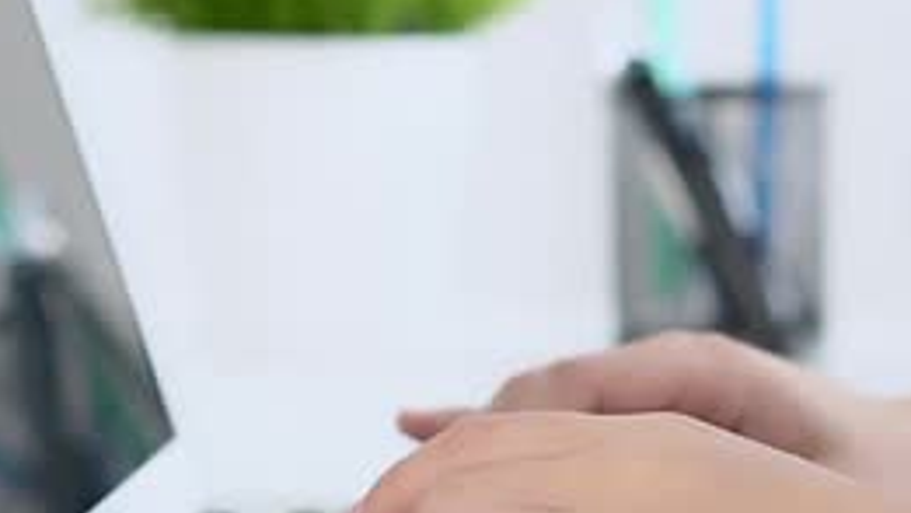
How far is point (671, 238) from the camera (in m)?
1.23
